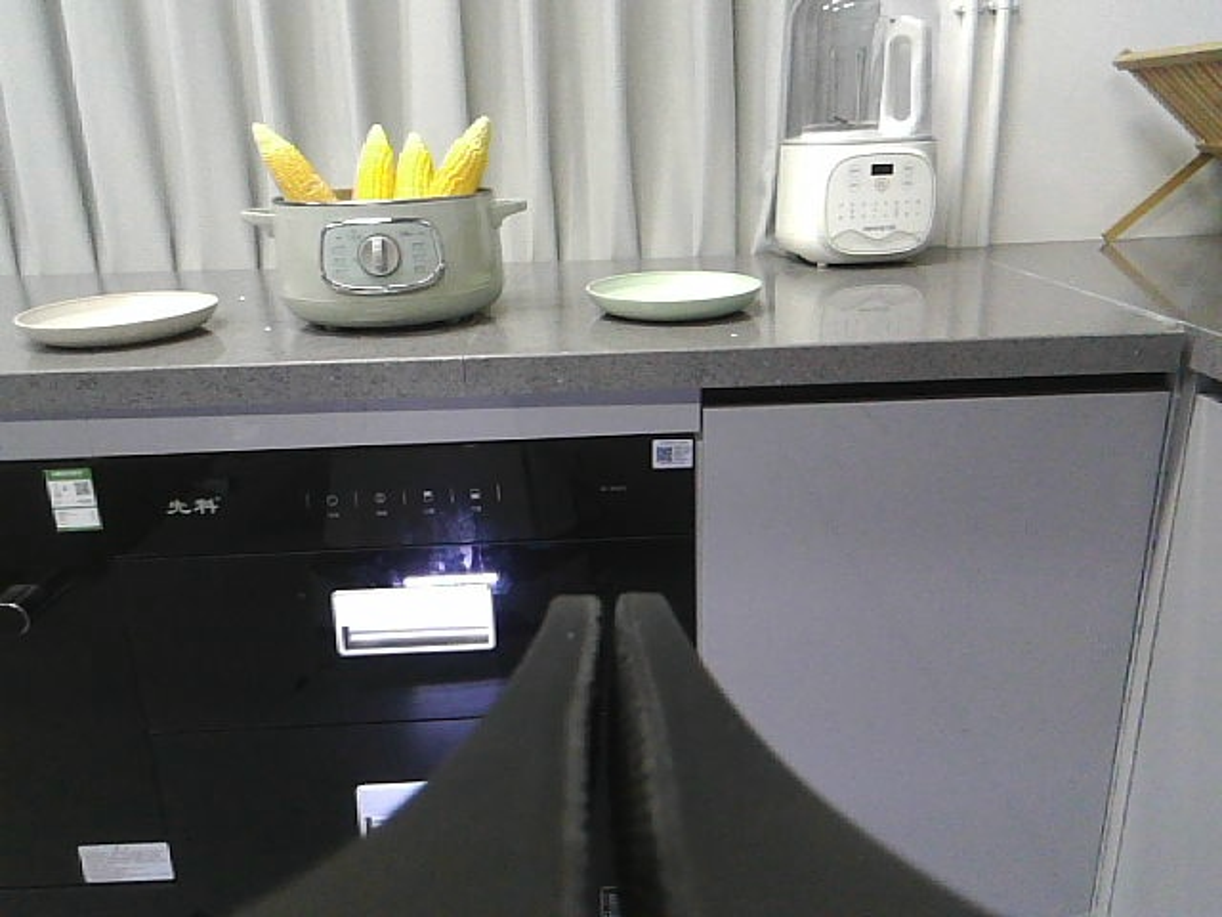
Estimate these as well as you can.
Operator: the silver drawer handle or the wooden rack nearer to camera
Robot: the silver drawer handle
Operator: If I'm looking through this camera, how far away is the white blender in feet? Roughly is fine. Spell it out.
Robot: four feet
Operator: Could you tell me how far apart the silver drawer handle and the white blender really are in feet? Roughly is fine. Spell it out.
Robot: three feet
